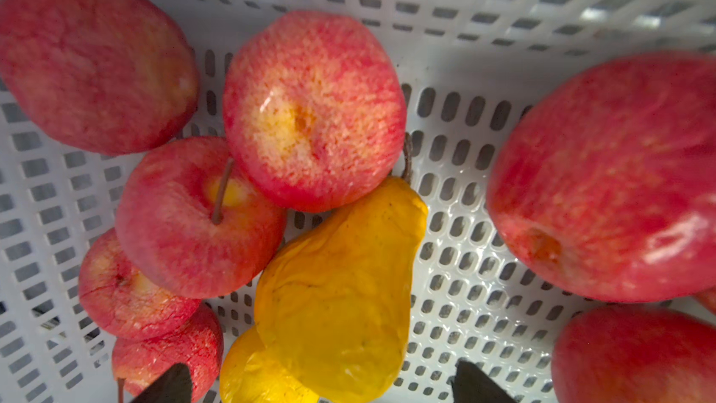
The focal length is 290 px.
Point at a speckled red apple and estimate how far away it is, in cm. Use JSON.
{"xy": [92, 56], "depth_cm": 8.3}
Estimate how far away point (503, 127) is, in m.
0.11
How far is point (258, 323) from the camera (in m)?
0.11
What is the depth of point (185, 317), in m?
0.14
